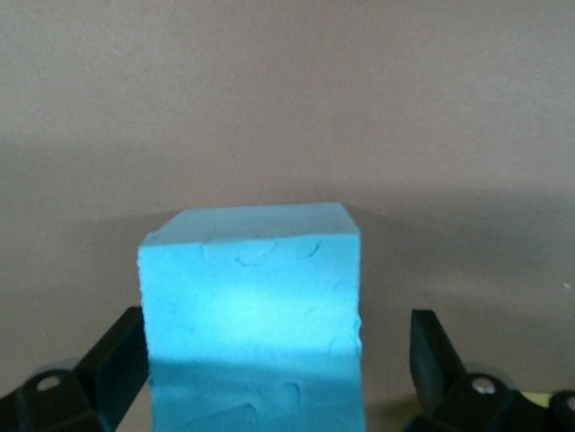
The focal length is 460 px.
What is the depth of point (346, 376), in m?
0.125
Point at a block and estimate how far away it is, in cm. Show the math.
Position in the image: (251, 288)
Opposite edges: (145, 325), (358, 318)
Size in the image = sqrt((358 - 145)^2 + (325 - 318)^2) = 213 px
True size ≈ 5.7 cm
Depth = focal length * true size / size in the image = 460 * 5.7 / 213 = 12.3 cm
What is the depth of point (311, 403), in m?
0.125
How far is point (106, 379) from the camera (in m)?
0.118
